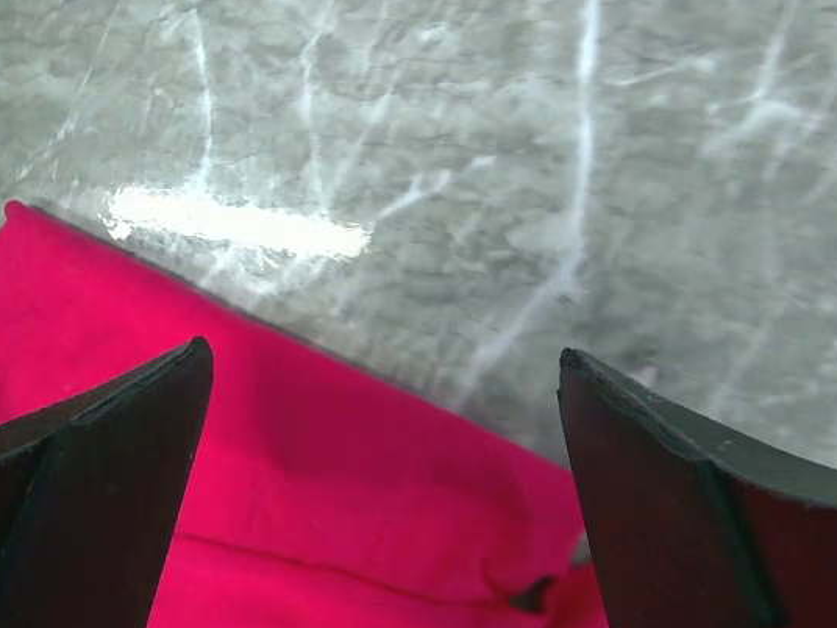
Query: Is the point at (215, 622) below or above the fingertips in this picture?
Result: The point at (215, 622) appears below the fingertips in the picture.
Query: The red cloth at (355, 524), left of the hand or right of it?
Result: To center on the red cloth at (355, 524), the arm must translate left.
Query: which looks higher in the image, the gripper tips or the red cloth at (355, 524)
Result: In the image, the gripper tips appear higher than the red cloth at (355, 524).
